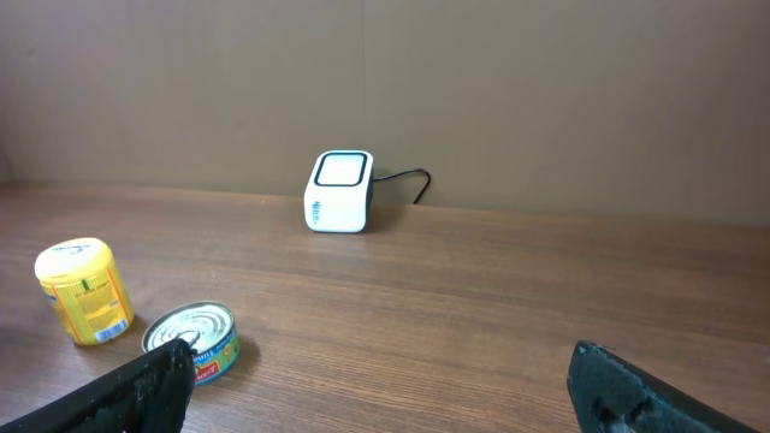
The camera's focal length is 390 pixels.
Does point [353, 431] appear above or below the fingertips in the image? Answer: Below.
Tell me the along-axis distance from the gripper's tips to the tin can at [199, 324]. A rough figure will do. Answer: Roughly 20 centimetres.
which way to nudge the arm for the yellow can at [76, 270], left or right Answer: Left.
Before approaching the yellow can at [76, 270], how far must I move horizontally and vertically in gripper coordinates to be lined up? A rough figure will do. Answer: Left 27 centimetres; down 11 centimetres.
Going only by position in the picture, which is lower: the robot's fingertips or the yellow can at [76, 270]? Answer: The robot's fingertips.
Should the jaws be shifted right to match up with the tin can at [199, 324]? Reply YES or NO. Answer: NO.
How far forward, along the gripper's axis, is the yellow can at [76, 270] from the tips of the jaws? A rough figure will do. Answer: Roughly 21 centimetres.
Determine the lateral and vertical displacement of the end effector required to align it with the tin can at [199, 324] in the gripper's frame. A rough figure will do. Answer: Left 16 centimetres; down 16 centimetres.
